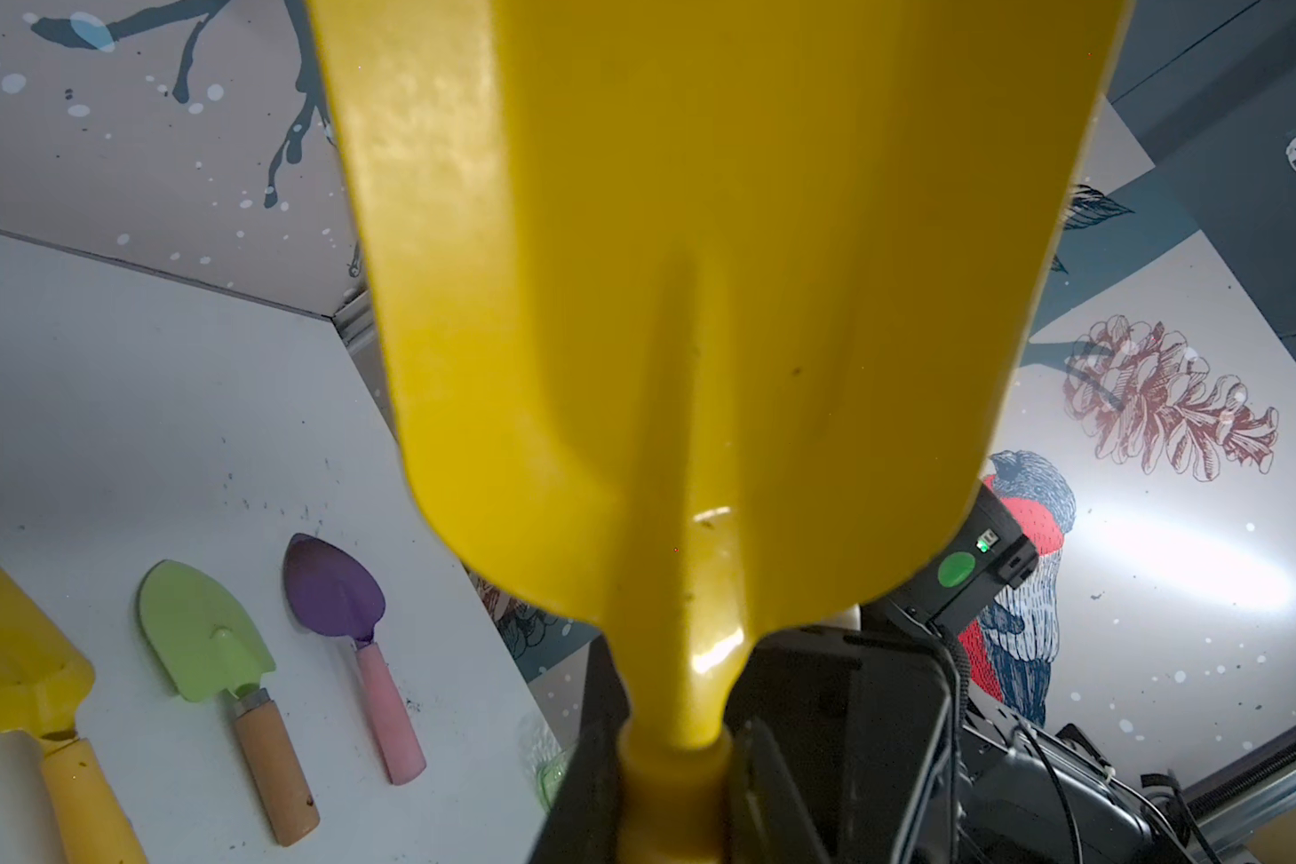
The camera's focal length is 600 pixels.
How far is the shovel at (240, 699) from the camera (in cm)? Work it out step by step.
Actual size ≈ 19.2 cm
Endpoints: (160, 562), (315, 827)
Size in the image = √((315 - 160)² + (827 - 562)²) = 307 px
Depth = focal length · actual size / size in the image = 600 · 19.2 / 307 = 37.5 cm
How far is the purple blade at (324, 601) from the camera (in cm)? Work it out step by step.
Actual size ≈ 6.7 cm
Endpoints: (311, 630), (348, 554)
Size in the image = √((348 - 311)² + (630 - 554)²) = 85 px
Depth = focal length · actual size / size in the image = 600 · 6.7 / 85 = 47.3 cm
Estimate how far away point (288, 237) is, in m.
0.67
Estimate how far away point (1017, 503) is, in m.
0.72
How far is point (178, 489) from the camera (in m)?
0.44
